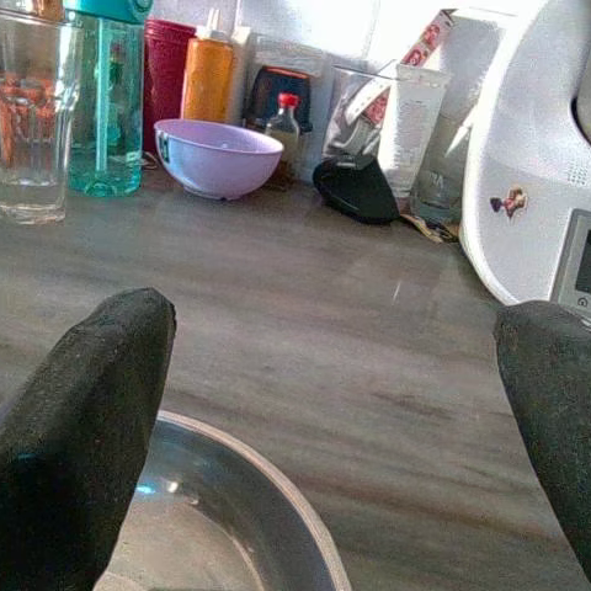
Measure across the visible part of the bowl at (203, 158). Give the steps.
Physical size ≈ 12.2 cm
Opposite edges: (157, 151), (273, 169)
Size in the image = √((273 - 157)² + (169 - 151)²) = 117 px
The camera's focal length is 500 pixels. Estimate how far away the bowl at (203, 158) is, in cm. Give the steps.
Distance from the camera = focal length · physical size / size in the image = 500 · 12.2 / 117 = 52.1 cm
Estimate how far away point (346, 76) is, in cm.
63.6
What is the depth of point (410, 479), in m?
0.232
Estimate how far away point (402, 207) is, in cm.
60.1
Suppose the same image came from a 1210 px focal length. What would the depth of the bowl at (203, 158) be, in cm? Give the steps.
Distance from the camera = focal length · physical size / size in the image = 1210 · 12.2 / 117 = 126.2 cm
